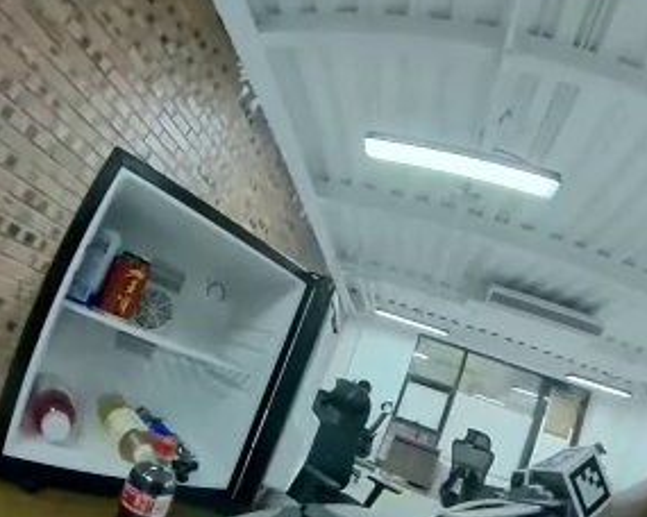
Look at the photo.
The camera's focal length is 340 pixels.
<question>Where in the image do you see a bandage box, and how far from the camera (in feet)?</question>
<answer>I can't answer that: there isn't a bandage box in the photo.</answer>
<question>Give a pixel on a bottle, and its distance along the optical axis in feet.</question>
<answer>(144, 495), 1.0 ft</answer>
